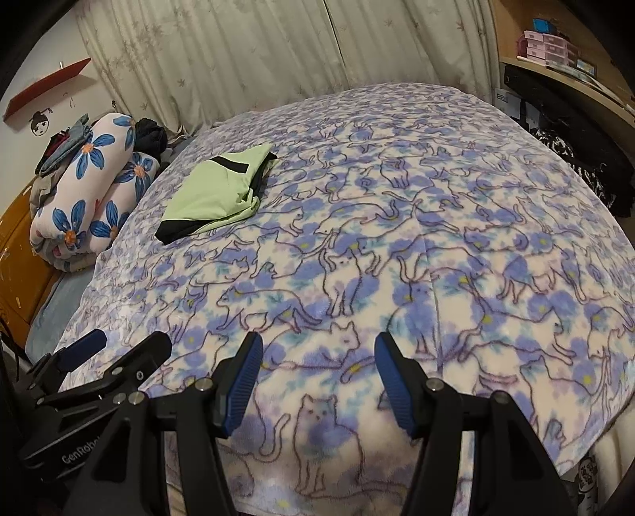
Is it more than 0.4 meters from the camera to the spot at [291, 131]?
yes
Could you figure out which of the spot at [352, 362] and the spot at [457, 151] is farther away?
the spot at [457, 151]
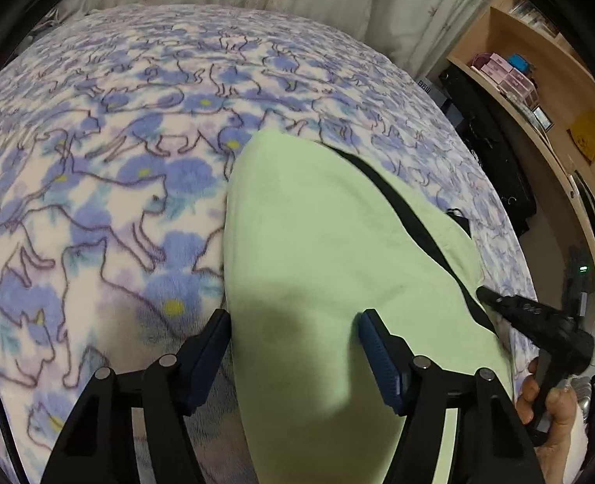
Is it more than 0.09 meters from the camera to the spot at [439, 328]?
yes
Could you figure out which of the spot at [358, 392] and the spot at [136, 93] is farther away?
the spot at [136, 93]
